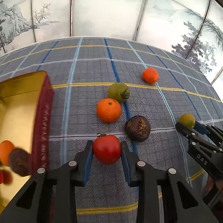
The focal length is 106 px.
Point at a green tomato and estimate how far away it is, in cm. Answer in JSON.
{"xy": [119, 92], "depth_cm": 16.5}
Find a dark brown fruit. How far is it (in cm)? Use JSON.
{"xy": [137, 125], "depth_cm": 14.3}
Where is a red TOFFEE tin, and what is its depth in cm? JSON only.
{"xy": [42, 120], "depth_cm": 12.1}
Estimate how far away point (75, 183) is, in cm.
6.3
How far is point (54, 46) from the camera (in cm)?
30.8
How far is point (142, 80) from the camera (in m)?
0.236
